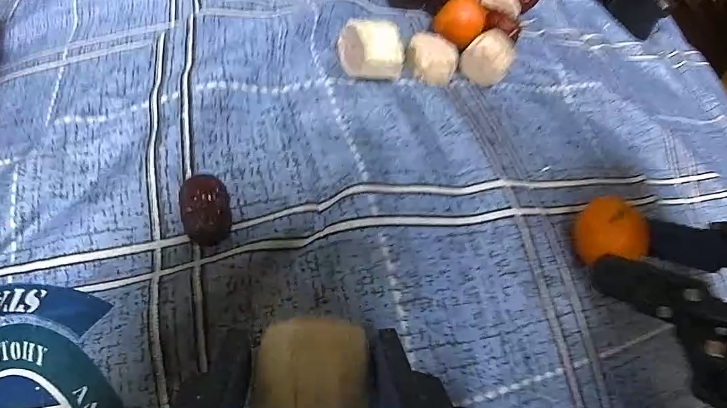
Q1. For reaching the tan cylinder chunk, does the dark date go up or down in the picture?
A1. down

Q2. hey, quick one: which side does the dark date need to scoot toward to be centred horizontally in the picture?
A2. right

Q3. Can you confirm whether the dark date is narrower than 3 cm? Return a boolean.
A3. True

